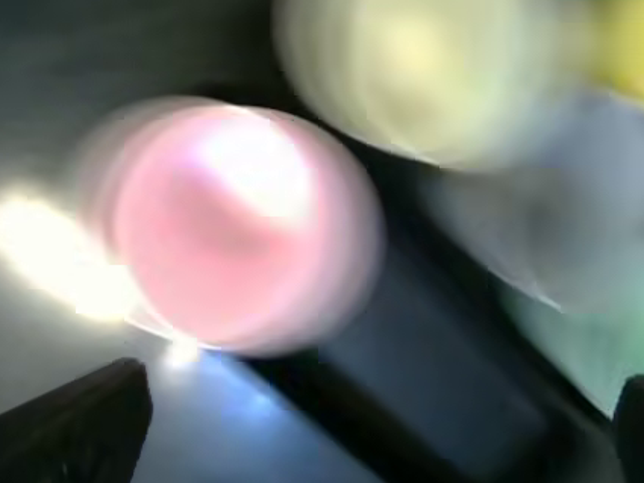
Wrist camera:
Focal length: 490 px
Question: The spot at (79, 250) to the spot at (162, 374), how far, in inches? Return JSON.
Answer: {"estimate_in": 2.7}

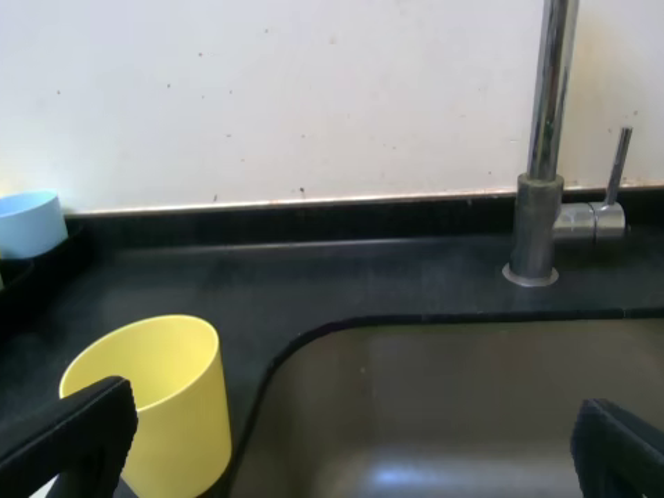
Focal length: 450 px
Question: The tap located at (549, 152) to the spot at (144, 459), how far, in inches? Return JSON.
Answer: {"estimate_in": 13.8}

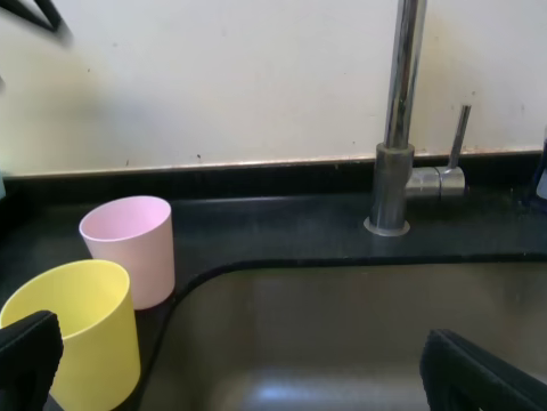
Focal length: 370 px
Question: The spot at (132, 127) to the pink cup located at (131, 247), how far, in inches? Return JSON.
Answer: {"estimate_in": 9.6}

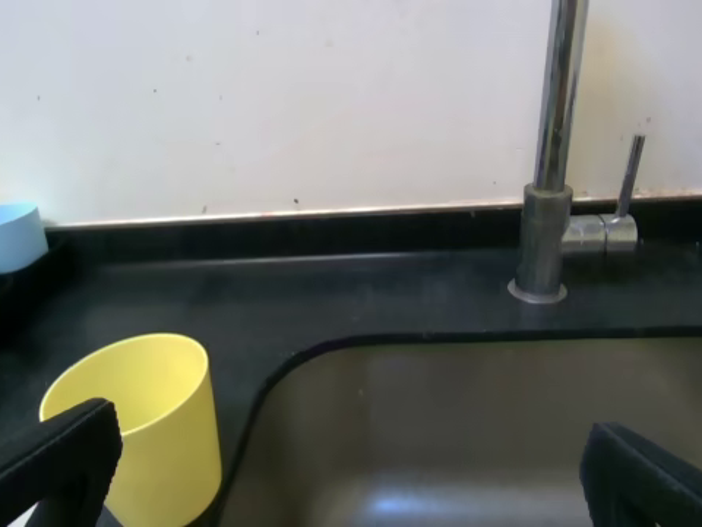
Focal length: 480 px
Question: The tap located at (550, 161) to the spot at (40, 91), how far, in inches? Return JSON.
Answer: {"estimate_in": 18.7}

